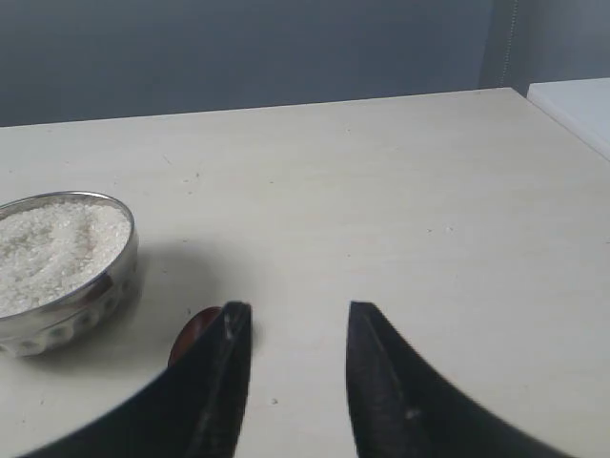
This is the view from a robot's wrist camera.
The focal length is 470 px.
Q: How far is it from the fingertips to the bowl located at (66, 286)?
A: I estimate 9.5 inches.
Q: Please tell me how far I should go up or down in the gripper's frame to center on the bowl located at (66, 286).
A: The gripper should go 3.2 inches down.
